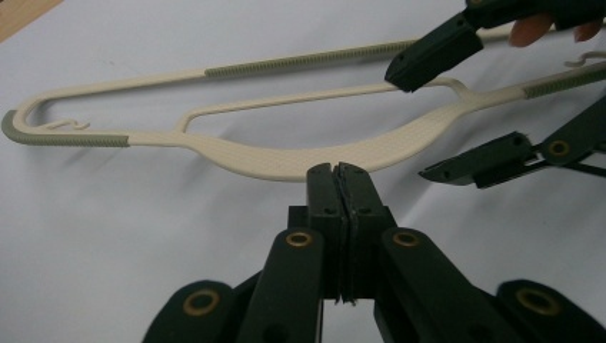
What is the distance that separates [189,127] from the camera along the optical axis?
20.8cm

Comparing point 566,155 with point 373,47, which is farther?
point 373,47

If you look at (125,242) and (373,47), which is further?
(373,47)

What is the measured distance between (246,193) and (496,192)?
0.143 metres

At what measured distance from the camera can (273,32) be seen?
0.235 meters

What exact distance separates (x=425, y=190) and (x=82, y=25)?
298 mm

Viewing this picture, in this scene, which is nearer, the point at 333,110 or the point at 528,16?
the point at 528,16

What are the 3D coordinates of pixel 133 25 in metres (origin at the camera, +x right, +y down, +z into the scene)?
(-0.139, -0.120, 0.252)

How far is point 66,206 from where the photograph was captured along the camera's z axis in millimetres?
194

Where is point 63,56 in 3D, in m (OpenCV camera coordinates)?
(-0.191, -0.092, 0.244)

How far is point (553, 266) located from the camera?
0.511 ft

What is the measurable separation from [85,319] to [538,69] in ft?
1.019

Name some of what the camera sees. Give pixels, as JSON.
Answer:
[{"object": "cream hanger", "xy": [286, 153]}]

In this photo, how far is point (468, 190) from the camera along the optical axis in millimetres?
175

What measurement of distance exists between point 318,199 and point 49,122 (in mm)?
235

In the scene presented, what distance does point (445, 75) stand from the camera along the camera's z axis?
0.207m

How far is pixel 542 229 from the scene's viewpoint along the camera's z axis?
0.536ft

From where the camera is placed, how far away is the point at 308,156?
0.121 meters
